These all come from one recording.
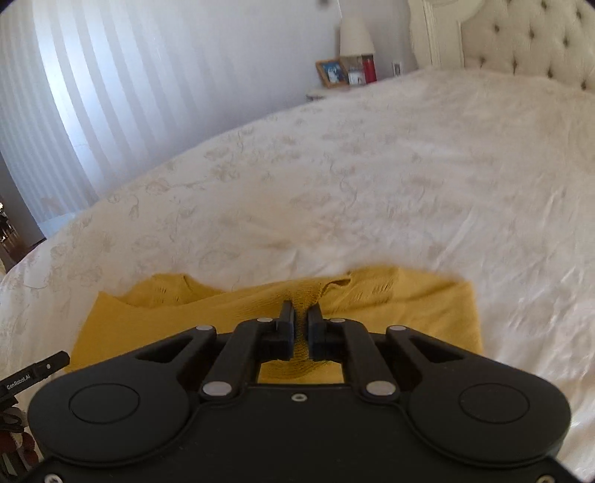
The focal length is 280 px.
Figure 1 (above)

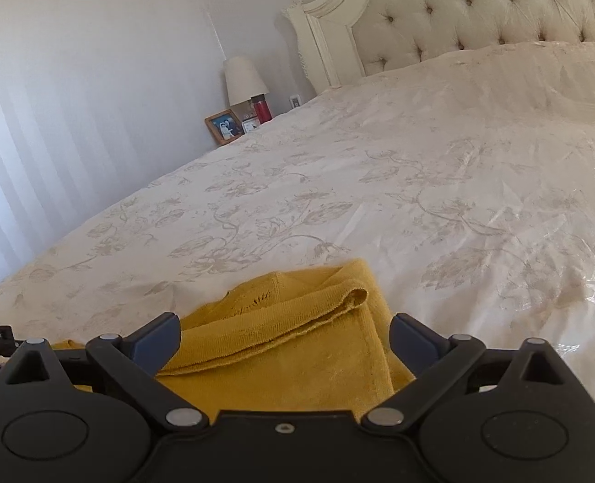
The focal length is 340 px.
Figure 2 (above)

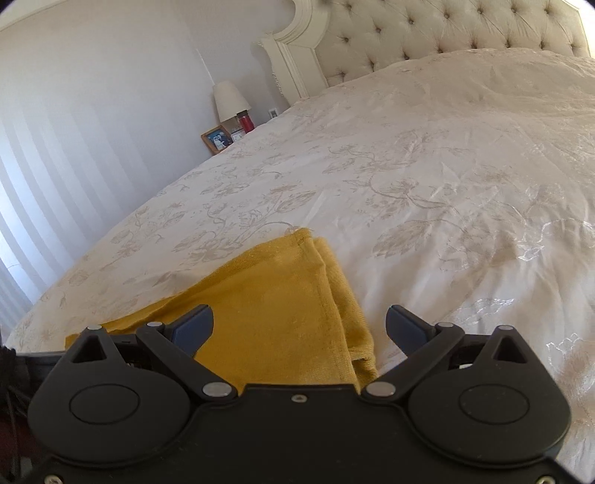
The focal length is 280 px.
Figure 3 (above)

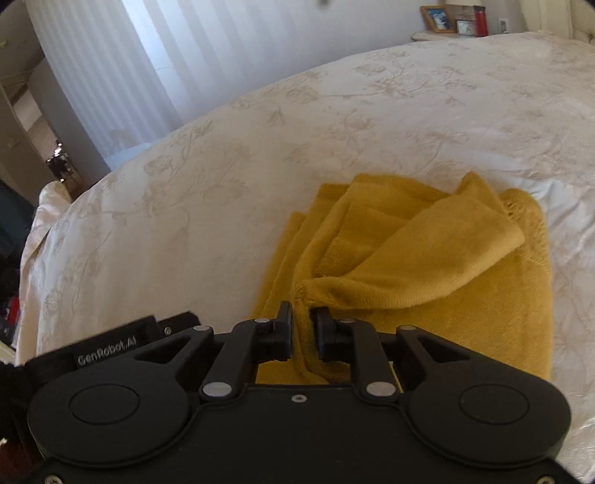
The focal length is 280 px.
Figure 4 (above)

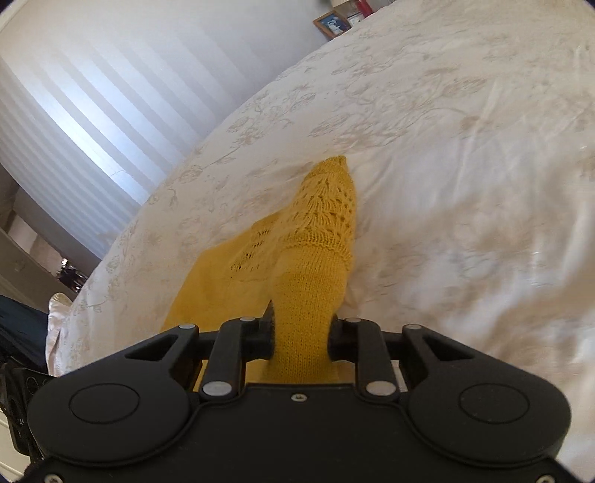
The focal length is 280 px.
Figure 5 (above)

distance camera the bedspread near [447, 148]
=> 20.6 centimeters
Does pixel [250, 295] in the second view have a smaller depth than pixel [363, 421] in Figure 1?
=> Nope
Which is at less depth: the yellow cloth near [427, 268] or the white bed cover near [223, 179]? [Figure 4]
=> The yellow cloth
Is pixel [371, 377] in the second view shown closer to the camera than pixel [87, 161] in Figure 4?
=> Yep
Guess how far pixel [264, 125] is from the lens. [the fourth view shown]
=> 41.1 centimeters
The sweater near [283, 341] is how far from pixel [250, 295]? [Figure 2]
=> 8.2 centimeters
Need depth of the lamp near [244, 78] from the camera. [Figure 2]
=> 149.3 centimeters
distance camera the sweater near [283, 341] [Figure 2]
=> 22.2 centimeters
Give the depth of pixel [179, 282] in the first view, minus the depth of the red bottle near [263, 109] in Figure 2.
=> -106.1 centimeters
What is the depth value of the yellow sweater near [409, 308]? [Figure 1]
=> 23.6 centimeters
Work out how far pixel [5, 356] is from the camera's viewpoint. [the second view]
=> 21.0 centimeters
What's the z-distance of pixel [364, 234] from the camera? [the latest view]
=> 21.5 centimeters
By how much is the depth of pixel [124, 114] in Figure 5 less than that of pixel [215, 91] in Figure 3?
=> 42.9 centimeters
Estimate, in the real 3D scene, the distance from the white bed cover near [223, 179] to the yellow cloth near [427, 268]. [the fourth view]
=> 29.2 centimeters
